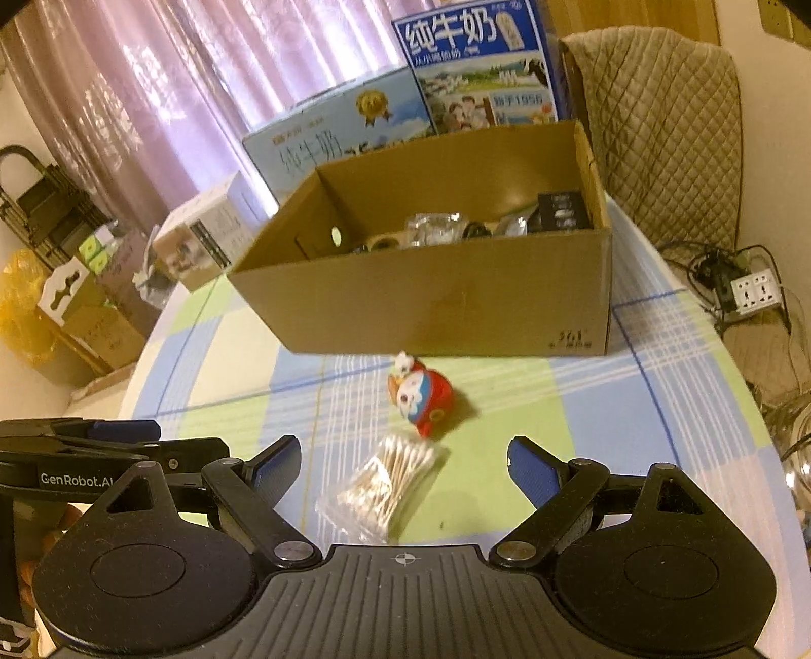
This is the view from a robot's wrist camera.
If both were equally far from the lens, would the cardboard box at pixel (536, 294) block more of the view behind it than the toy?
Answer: Yes
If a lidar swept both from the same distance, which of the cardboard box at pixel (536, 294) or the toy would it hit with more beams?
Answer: The cardboard box
